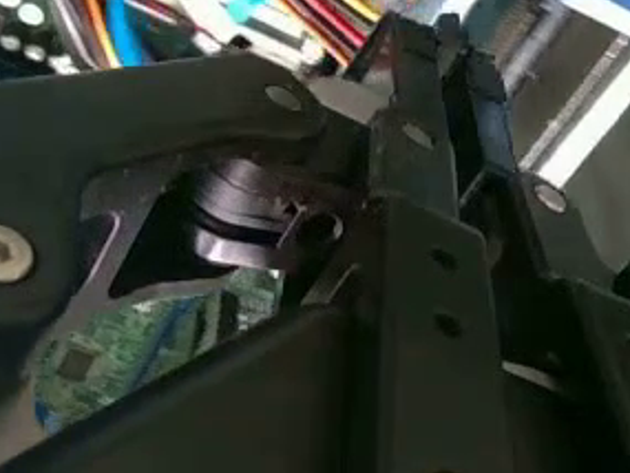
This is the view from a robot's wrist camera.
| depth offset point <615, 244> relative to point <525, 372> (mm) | 177 |
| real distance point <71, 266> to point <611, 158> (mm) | 246 |
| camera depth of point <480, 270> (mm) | 92 |
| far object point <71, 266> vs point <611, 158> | point <611, 158> |
